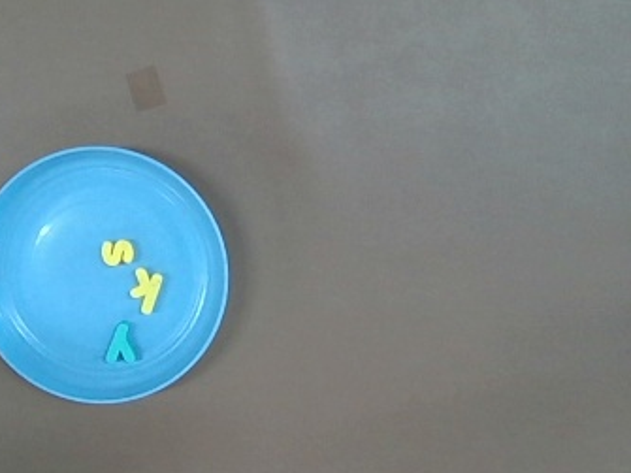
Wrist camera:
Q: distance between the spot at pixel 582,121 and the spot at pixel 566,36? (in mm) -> The distance is about 66 mm.
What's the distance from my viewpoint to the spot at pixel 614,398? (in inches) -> About 24.3 in.
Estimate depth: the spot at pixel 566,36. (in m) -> 0.591 m.
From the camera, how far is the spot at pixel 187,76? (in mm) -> 561 mm.
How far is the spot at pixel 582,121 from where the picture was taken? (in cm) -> It's 59.7 cm away.
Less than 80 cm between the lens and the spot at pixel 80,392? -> Yes
